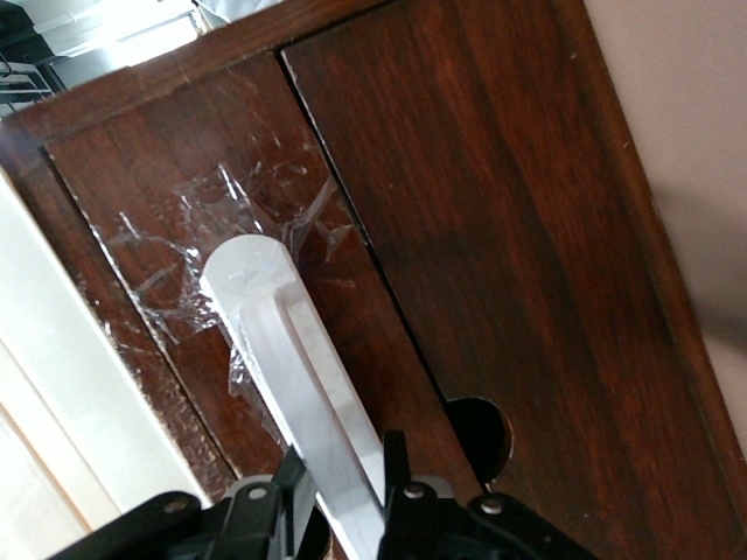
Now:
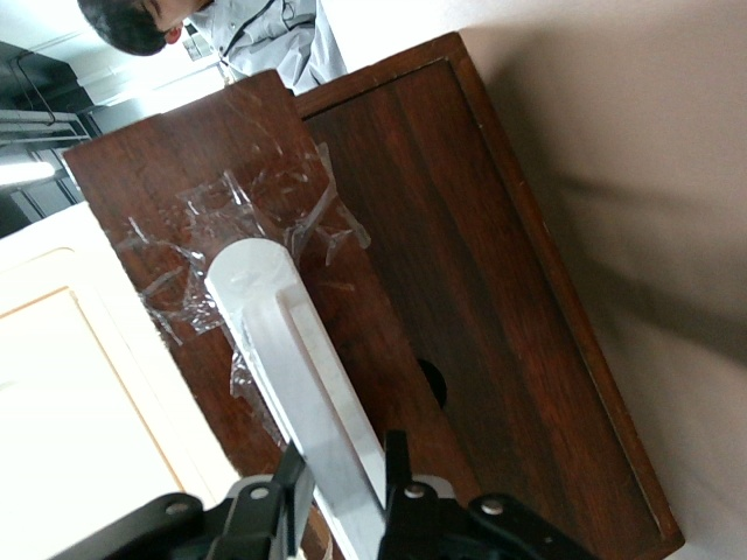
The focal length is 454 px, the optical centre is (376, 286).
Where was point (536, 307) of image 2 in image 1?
[637, 322]
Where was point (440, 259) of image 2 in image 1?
[510, 257]
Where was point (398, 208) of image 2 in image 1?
[452, 180]
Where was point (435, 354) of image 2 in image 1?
[499, 392]
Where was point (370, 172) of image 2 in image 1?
[411, 124]
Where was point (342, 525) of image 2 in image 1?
moved
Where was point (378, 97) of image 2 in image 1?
[426, 1]
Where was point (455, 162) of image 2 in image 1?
[538, 110]
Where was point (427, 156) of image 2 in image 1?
[497, 101]
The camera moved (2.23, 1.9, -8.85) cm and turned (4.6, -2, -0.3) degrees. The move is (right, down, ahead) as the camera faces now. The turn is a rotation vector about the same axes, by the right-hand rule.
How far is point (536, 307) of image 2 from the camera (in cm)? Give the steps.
Match in image 1: (637, 322)
Lens distortion: small
With the camera's turn undone = (637, 322) rotated by (-4.6, 2, 0.3) degrees = (661, 362)
Parallax in x = 661 - 536 = 125 px
Pixels from centre = 661 - 376 = 285 px
Depth = (focal length * move right - pixels from centre * move ahead) / parallax = (454 * 2.23 - 285 * (-8.85)) / 125 = (1012.42 - (-2522.25)) / 125 = 3534.67 / 125 = 28.3 cm
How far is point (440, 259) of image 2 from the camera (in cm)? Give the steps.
Match in image 1: (510, 257)
Lens distortion: small
With the camera's turn undone = (510, 257) rotated by (-4.6, 2, 0.3) degrees = (527, 294)
Parallax in x = 527 - 440 = 87 px
Pixels from centre = 527 - 376 = 151 px
Depth = (focal length * move right - pixels from centre * move ahead) / parallax = (454 * 2.23 - 151 * (-8.85)) / 87 = (1012.42 - (-1336.35)) / 87 = 2348.77 / 87 = 27.0 cm
